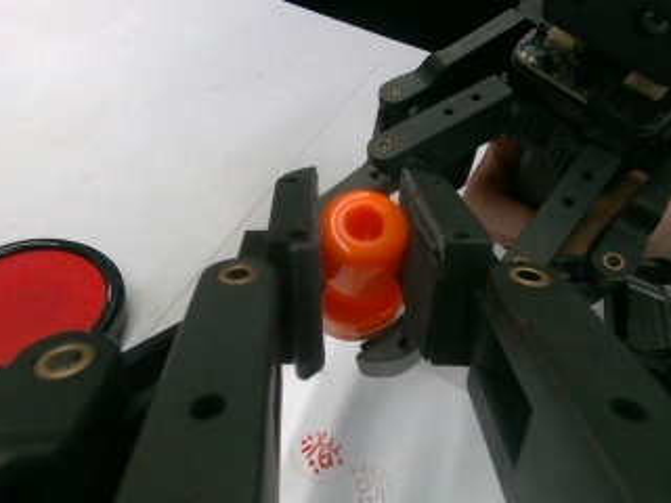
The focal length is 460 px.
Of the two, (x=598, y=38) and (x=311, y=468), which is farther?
(x=311, y=468)

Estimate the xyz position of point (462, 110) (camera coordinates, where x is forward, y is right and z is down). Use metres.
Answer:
(0.141, 0.039, -0.044)

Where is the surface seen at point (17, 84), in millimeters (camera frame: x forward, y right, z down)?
(285, -203, -107)

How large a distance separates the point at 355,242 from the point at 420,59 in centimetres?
39.4

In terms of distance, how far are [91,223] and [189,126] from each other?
0.327ft

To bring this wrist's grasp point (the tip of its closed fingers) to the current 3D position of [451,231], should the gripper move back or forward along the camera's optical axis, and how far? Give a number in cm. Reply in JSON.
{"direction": "back", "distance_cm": 2.6}

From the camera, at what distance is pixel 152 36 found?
0.362 meters

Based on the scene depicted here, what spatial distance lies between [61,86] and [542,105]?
29.4cm

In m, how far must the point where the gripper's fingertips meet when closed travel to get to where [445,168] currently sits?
0.068

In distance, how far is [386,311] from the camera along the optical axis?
0.103m

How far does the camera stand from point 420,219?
0.092 metres

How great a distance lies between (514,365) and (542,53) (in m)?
0.113

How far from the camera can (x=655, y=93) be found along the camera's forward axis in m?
0.126

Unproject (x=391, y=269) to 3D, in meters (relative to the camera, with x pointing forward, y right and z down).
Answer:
(0.098, 0.012, 0.004)

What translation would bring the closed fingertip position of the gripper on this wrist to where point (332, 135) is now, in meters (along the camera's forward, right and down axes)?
(0.212, -0.005, -0.077)

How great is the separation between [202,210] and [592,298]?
0.189 m

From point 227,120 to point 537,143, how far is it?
0.217 metres

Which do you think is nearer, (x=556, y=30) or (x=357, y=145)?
(x=556, y=30)

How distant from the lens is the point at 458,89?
15.4 cm

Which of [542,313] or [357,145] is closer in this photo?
[542,313]

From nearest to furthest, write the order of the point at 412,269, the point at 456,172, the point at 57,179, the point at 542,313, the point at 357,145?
1. the point at 542,313
2. the point at 412,269
3. the point at 456,172
4. the point at 57,179
5. the point at 357,145

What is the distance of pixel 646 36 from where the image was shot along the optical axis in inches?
4.60

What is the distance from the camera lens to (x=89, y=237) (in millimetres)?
217

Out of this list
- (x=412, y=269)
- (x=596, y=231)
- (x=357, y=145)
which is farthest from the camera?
(x=357, y=145)

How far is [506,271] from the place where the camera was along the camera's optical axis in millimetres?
75

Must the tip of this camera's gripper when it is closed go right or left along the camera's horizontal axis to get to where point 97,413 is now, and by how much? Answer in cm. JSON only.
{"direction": "left", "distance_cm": 3.0}

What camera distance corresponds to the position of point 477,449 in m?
0.187
